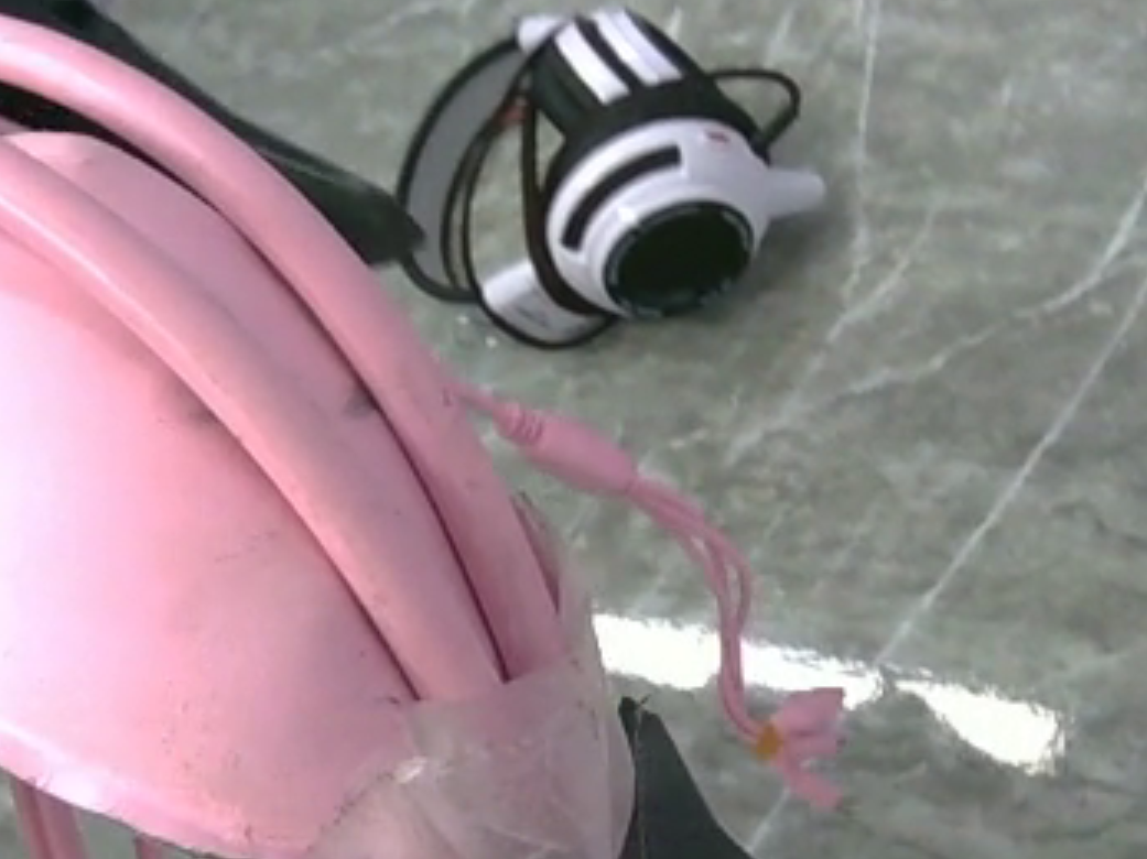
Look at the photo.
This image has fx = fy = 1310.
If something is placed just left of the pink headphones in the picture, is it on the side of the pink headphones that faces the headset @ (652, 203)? No
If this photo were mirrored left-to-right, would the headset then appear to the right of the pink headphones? No
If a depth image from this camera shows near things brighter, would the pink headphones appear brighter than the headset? Yes
